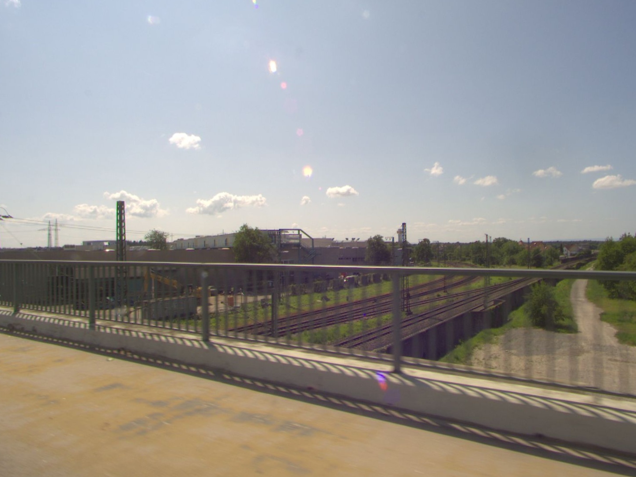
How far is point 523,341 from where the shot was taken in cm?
4117

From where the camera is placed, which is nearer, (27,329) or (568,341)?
(27,329)

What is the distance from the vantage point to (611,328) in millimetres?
47954

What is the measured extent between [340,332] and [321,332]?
2.65 metres

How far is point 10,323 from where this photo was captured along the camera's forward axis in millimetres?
7707

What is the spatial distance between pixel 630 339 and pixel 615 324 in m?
10.3

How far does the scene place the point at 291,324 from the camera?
2124 inches

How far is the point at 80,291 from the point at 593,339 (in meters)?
47.9

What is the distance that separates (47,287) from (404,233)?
190 ft

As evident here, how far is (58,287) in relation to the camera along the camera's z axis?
7.18 m

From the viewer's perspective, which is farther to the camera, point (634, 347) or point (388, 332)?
point (388, 332)

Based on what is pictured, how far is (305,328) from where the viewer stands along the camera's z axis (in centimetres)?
4812

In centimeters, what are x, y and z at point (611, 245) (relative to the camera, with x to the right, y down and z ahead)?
(5176, 119, 7388)

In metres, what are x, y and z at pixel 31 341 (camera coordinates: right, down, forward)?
(-4.17, 1.46, 6.51)

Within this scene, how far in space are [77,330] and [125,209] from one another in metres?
26.3

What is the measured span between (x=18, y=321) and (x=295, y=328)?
45.3 m

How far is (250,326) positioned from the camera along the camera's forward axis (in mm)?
54515

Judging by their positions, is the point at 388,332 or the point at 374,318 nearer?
the point at 388,332

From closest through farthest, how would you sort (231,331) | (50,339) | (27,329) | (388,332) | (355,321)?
(50,339) < (27,329) < (388,332) < (231,331) < (355,321)

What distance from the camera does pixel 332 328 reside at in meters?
50.0

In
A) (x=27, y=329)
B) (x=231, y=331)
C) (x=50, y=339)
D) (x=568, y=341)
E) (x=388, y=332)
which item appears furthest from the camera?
(x=231, y=331)

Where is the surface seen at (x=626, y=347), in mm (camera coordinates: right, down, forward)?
(28664, 9661, 38683)

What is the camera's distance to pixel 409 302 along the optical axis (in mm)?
75529
